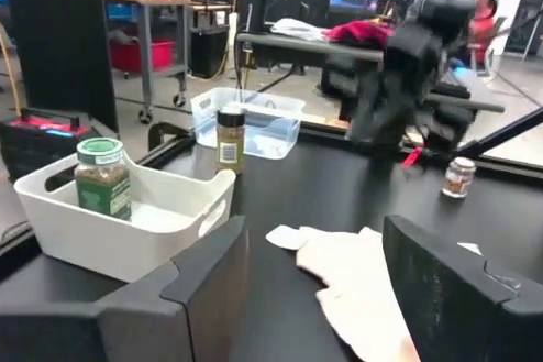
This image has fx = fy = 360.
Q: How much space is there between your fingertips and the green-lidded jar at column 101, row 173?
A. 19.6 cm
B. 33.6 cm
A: B
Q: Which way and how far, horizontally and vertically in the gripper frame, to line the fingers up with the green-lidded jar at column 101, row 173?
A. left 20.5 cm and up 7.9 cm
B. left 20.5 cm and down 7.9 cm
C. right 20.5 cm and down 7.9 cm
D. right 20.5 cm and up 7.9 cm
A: B
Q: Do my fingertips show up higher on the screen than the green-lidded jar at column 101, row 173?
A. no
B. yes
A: A
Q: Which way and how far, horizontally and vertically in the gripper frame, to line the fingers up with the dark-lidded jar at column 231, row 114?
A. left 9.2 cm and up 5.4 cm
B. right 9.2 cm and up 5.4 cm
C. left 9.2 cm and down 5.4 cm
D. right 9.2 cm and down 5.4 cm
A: C
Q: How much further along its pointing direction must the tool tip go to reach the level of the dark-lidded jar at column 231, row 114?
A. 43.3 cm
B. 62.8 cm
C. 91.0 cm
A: A
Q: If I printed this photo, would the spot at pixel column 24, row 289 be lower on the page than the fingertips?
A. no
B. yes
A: B
